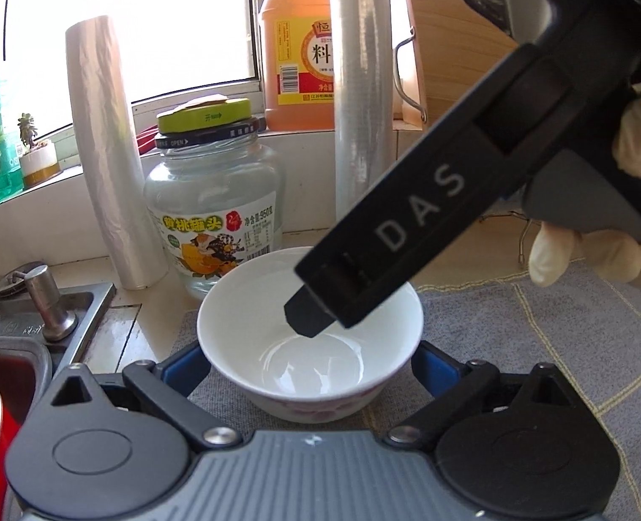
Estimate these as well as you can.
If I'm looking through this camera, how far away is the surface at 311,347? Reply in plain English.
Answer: The surface at 311,347 sits about 17.5 cm away.
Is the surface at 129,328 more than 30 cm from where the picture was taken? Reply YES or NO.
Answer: NO
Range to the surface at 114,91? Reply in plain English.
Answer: Estimated at 18.3 cm.
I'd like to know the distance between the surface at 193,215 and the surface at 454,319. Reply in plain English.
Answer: Best guess: 19.1 cm.
